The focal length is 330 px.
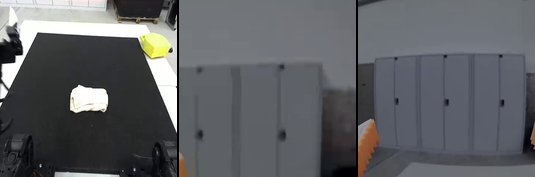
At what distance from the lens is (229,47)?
4.313 metres

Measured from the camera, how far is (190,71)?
380.6cm

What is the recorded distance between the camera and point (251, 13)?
4325 mm

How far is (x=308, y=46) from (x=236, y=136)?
1.522 m

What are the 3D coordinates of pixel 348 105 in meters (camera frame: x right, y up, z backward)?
(1.050, -0.225, -4.136)

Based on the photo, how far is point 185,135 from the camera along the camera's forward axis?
3.794m

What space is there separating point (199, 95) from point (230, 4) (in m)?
1.408

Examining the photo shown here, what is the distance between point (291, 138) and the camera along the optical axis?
3673 millimetres

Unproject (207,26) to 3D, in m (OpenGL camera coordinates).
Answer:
(-0.847, 0.882, -4.371)

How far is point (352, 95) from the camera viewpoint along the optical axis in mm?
4138

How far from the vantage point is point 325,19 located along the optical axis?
13.842 ft

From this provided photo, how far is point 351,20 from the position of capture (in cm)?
417.9

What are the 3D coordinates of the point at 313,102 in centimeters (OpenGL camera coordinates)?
(52.5, -16.6, -366.9)

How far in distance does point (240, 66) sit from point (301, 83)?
73.4 cm

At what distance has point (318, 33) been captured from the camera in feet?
13.839

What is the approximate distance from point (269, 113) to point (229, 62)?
1018 millimetres

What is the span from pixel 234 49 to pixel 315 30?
43.74 inches

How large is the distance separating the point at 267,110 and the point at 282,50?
94.2cm
